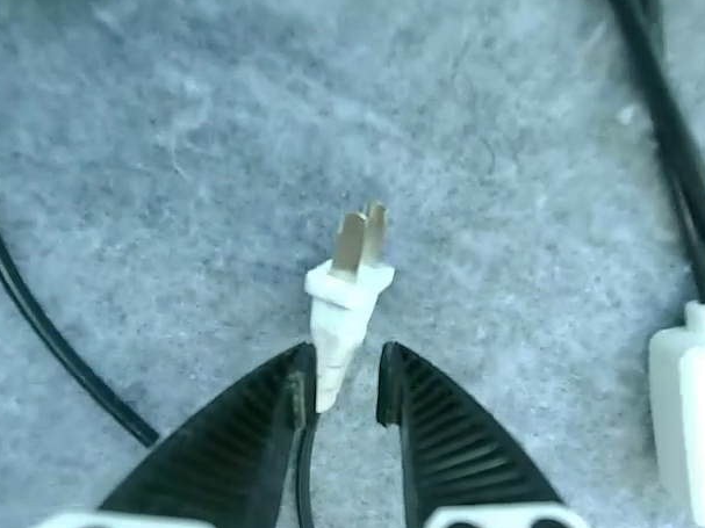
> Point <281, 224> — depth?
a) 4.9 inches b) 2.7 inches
a
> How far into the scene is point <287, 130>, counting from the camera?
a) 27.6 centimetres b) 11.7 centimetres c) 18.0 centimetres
b
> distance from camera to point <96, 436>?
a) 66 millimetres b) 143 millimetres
b
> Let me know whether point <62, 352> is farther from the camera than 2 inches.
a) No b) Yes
b
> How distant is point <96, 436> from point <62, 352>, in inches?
1.0 inches
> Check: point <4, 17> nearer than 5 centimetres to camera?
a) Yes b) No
b
